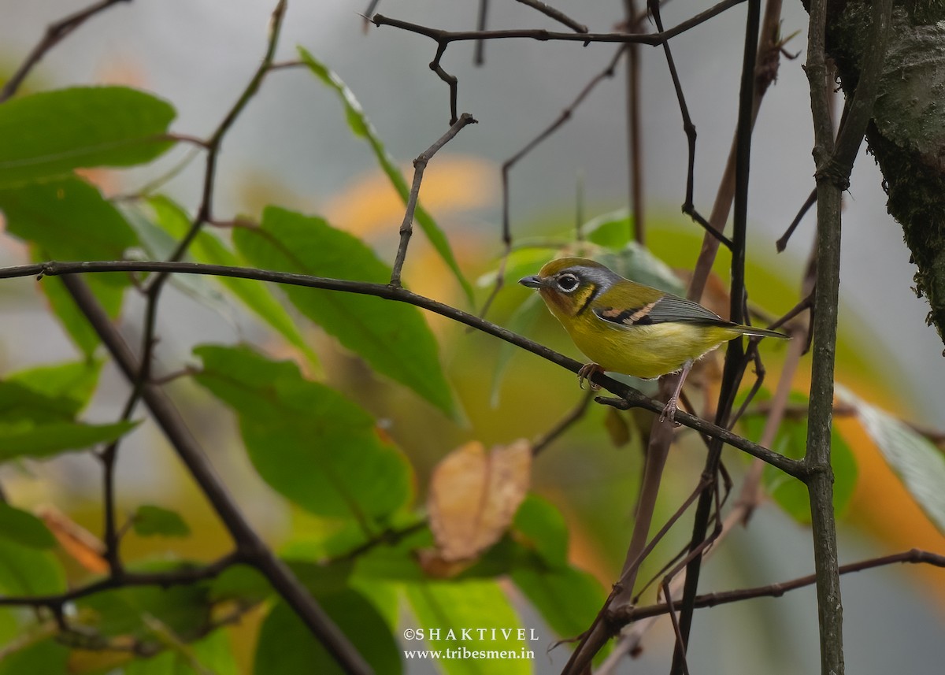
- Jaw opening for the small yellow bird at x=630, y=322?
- 3.9 cm
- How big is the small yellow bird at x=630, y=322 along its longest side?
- 11.8 cm
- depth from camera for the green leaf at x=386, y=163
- 48.8 cm
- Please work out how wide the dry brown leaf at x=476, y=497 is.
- 3.9 cm
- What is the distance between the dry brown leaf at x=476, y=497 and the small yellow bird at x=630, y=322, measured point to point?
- 10.6 cm
